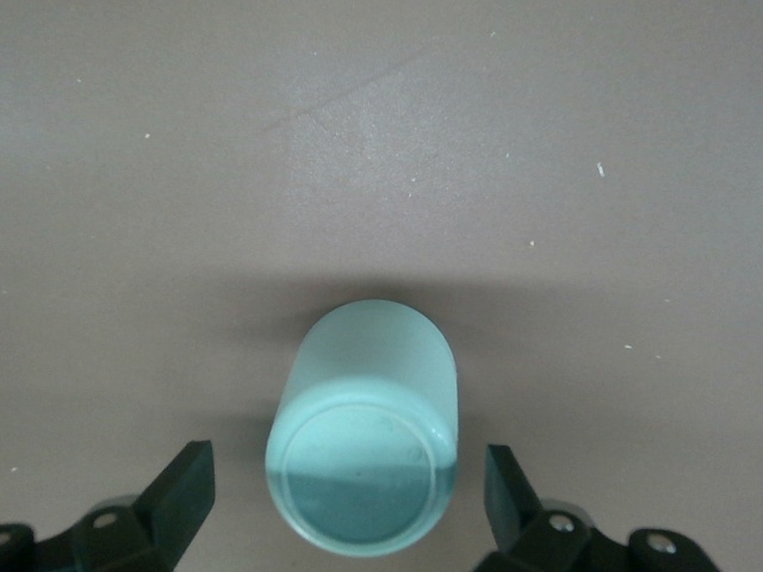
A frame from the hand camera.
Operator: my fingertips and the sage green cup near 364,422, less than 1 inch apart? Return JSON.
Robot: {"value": false}
